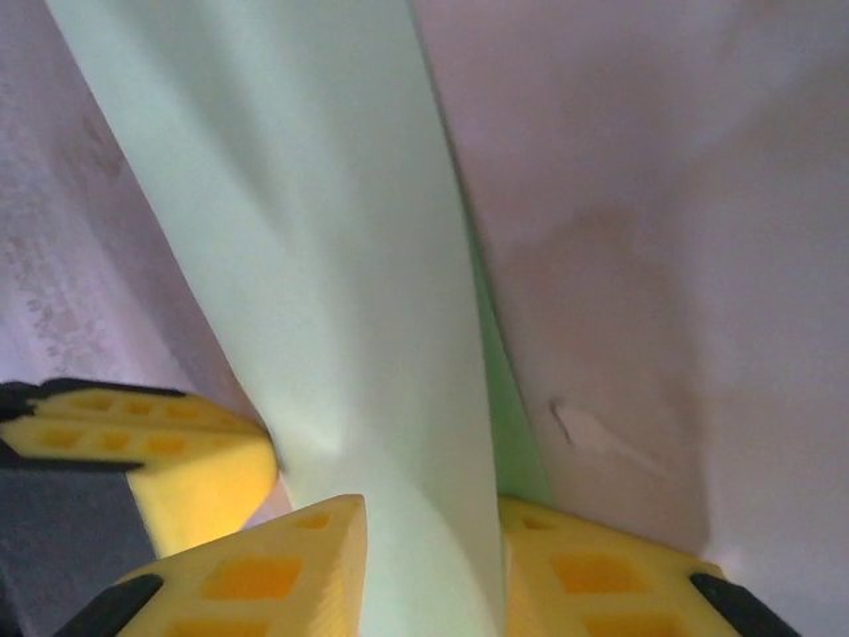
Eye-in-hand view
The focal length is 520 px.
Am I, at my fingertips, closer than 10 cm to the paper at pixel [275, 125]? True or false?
True
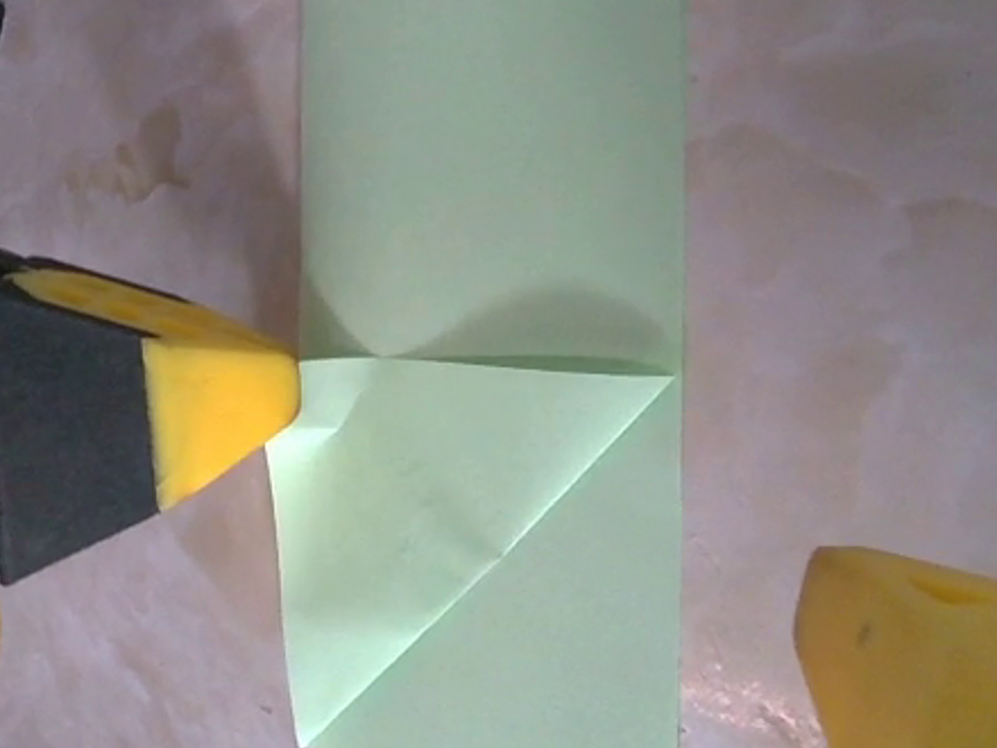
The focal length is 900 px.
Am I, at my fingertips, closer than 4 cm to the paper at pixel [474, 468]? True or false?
False
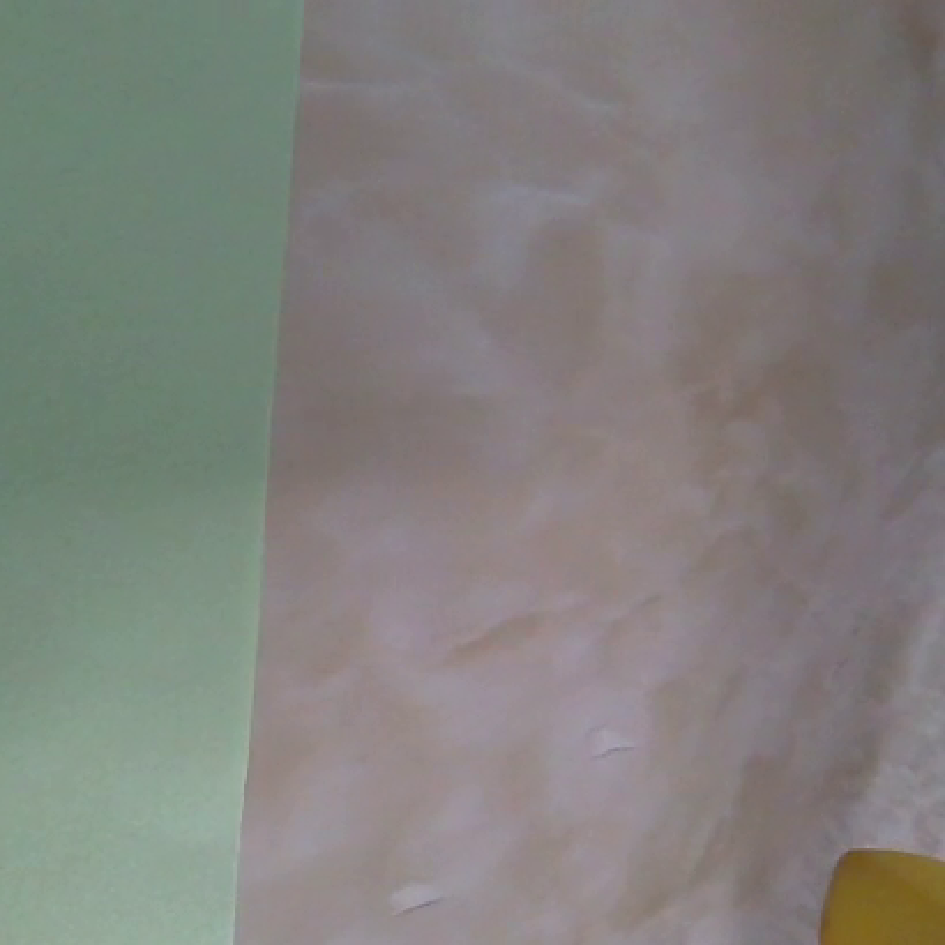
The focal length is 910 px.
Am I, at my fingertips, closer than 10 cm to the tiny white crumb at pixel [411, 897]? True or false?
True
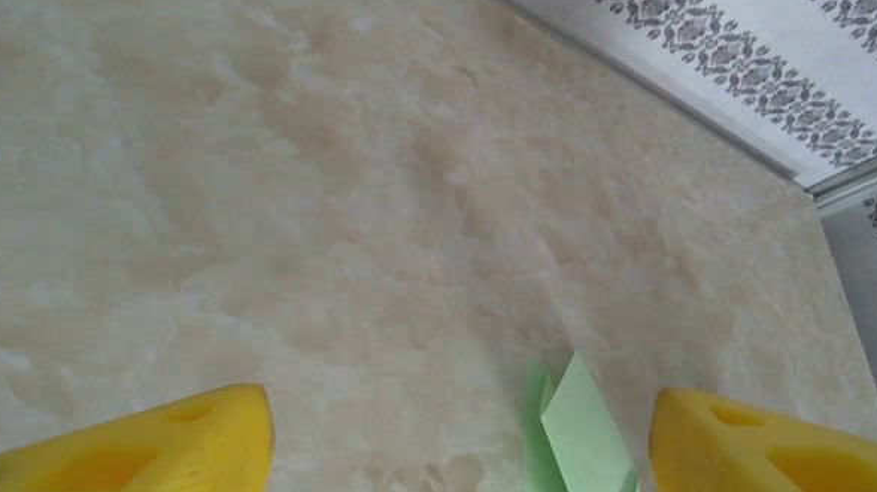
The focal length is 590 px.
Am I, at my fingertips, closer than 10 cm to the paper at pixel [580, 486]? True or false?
False
